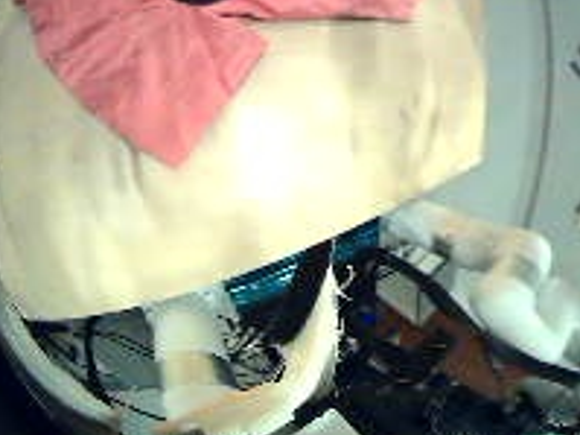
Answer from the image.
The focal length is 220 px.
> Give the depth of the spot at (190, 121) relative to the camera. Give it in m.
The spot at (190, 121) sits about 0.196 m away.
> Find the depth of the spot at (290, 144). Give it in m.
The depth is 0.258 m.
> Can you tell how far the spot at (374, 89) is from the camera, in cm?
26.5 cm, roughly.
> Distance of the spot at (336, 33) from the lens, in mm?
I'd say 210 mm.
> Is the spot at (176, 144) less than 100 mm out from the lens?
No
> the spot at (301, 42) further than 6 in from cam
Yes
